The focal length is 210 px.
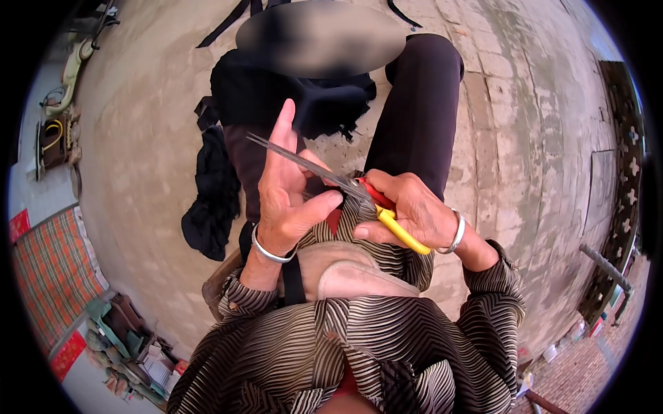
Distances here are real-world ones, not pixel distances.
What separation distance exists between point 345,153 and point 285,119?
0.566 m

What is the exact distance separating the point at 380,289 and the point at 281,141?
0.742ft

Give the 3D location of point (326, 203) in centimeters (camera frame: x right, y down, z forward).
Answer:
(-0.6, -0.5, 19.1)

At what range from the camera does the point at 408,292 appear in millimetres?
301

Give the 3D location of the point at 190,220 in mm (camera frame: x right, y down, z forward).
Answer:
(-645, 56, 808)

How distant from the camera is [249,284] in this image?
0.254 metres

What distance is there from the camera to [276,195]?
0.637 feet

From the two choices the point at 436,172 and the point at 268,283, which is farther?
the point at 436,172

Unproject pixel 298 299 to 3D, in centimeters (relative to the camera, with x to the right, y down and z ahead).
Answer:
(-4.8, 12.7, 27.3)

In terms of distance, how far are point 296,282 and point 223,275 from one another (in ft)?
0.479

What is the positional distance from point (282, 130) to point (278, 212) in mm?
78

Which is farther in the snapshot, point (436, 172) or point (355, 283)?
point (436, 172)

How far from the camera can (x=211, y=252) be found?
34.20 inches

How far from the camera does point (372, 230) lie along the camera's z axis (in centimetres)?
19.8

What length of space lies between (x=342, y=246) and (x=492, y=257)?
0.704 ft

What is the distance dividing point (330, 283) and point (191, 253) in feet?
3.370

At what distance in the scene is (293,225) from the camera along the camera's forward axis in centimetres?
18.7

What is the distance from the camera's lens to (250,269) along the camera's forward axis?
0.241m

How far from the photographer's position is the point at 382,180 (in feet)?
0.706

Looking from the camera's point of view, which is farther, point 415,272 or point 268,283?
point 415,272

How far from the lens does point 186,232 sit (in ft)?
2.832
